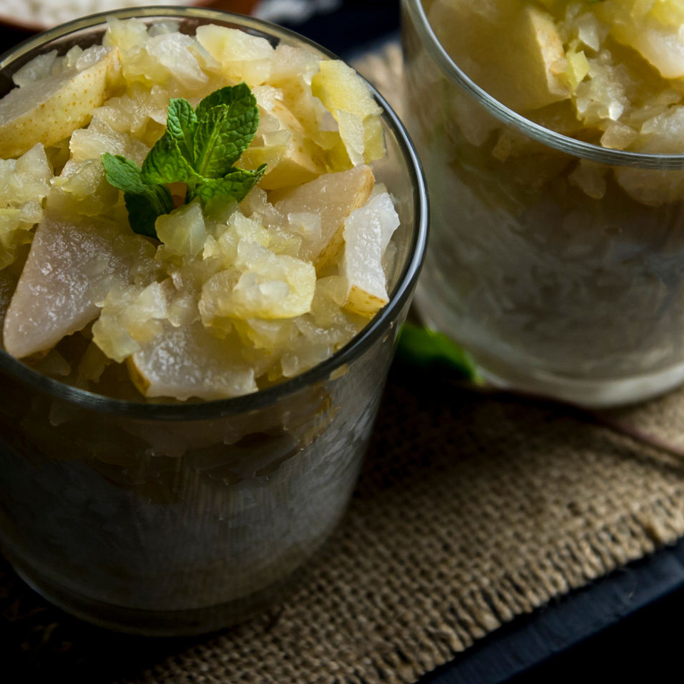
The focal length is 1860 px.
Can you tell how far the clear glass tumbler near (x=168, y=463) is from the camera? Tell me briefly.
Roughly 11.8 inches from the viewpoint.

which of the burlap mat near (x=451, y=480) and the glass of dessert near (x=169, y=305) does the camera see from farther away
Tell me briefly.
The burlap mat is the more distant one.

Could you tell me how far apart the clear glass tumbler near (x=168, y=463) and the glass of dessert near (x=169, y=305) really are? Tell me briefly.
Around 1.1 inches.

